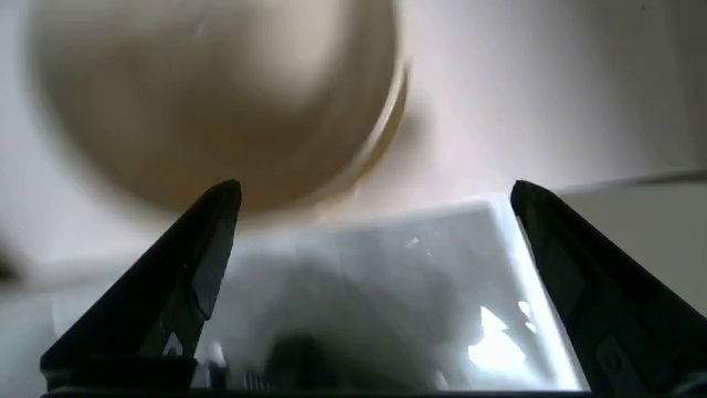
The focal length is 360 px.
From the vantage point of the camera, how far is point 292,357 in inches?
25.16

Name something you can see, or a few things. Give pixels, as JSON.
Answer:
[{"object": "blurred cream bowl", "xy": [210, 100]}]
